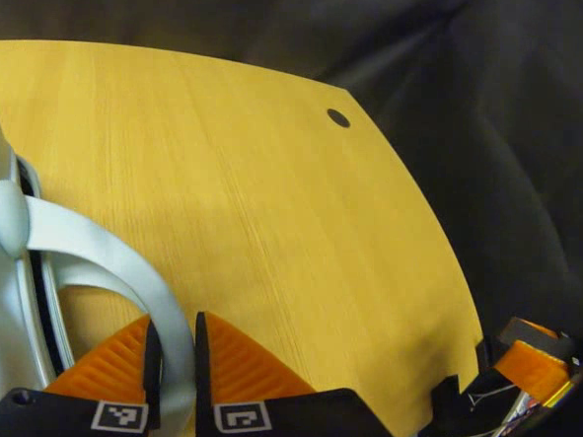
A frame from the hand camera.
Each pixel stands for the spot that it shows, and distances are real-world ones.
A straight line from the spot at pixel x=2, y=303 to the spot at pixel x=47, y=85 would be 356 millimetres long.
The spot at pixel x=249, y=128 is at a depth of 430 millimetres.
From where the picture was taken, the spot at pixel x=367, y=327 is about 341 millimetres away.
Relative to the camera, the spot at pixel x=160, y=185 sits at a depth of 292 millimetres.
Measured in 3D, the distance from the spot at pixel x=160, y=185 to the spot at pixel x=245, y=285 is 140 millimetres.
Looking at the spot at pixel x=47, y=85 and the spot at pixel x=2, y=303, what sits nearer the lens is the spot at pixel x=2, y=303.
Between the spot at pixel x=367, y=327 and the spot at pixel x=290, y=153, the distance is 282 millimetres.
